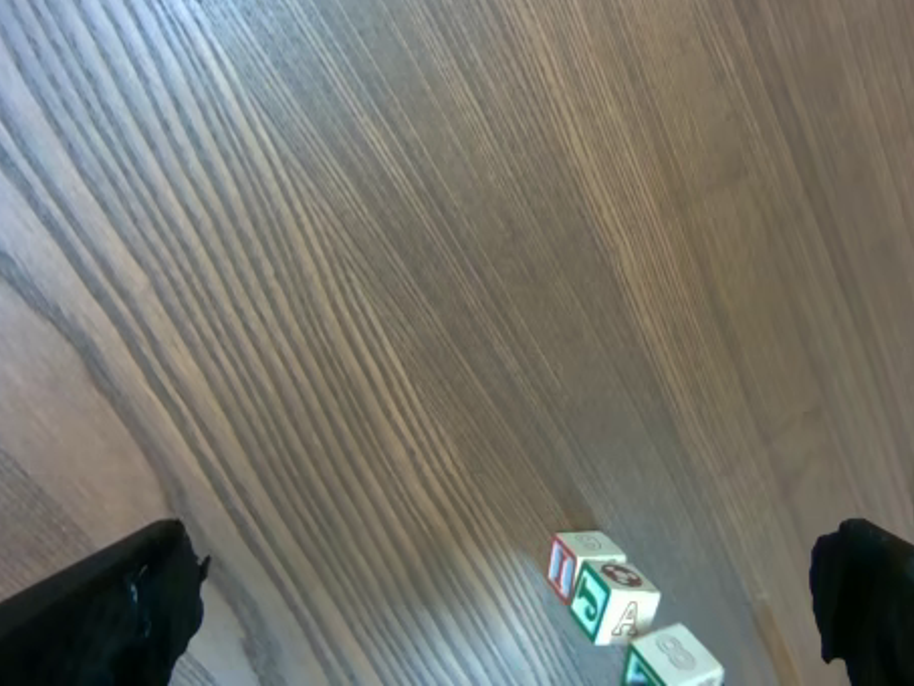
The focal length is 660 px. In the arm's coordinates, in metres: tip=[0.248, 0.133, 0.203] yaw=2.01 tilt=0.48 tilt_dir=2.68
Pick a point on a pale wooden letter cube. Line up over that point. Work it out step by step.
Pale wooden letter cube: at (616, 596)
Spot straight below the gripper: (330, 321)
Gap right in the picture ~ 0.120 m
Gap up in the picture ~ -0.129 m
Picture right, in the arm's axes = (cos(yaw), sin(yaw)) = (cos(2.01), sin(2.01)) = (-0.425, 0.905)
Picture up, in the arm's axes = (-sin(yaw), cos(yaw)) = (-0.905, -0.425)
Move = gap right * picture right + gap up * picture up = 0.120 * (-0.425, 0.905) + (-0.129) * (-0.905, -0.425) = (0.066, 0.163) m
Goal = tip + move = (0.248, 0.133) + (0.066, 0.163) = (0.314, 0.296) m
Length of the move = sqrt(0.066**2 + 0.163**2) = 0.176 m
Lined up already (within 0.02 m)? 0.176 >= 0.02, so no
